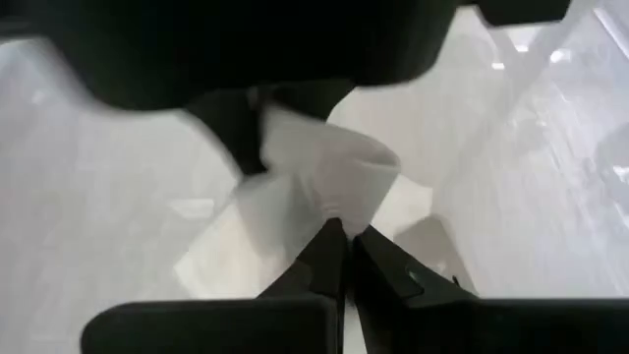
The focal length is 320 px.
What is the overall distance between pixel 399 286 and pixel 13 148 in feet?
1.152

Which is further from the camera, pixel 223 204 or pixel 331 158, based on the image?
pixel 223 204

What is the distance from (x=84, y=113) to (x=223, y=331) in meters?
0.336

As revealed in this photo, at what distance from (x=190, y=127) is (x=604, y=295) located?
1.068ft

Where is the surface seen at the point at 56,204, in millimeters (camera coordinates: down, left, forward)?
(18, 201, 242)

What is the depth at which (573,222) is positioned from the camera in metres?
0.223

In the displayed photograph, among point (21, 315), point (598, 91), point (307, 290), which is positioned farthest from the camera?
point (598, 91)

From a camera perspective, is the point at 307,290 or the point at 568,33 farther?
the point at 568,33

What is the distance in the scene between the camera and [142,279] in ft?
0.692

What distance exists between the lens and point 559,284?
0.662ft

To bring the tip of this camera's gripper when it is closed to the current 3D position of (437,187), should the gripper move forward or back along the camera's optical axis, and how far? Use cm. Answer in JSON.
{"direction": "forward", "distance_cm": 13.2}

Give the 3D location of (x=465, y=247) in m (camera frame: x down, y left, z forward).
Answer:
(0.045, -0.101, 0.217)

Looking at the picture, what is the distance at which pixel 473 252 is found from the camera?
215 mm

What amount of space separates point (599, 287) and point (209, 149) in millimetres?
292

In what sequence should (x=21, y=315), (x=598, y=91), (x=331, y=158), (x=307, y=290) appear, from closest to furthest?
(x=307, y=290) → (x=331, y=158) → (x=21, y=315) → (x=598, y=91)

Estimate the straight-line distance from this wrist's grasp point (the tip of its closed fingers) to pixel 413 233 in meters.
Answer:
0.127

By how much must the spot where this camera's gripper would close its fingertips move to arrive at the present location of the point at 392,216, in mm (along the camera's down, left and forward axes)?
(7, -44, 118)

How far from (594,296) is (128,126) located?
0.372 m

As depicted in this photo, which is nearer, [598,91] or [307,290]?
[307,290]

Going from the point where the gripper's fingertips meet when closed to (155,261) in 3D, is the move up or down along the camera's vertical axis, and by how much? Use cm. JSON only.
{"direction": "down", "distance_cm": 3.6}

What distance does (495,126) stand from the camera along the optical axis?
27.0 centimetres

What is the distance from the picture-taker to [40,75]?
12.54 inches

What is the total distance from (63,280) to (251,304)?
0.247 metres

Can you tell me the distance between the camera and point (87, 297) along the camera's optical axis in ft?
0.676

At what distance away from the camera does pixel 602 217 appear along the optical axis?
0.738ft

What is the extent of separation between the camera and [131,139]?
273mm

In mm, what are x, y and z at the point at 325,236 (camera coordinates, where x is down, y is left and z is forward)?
(16, -2, 90)
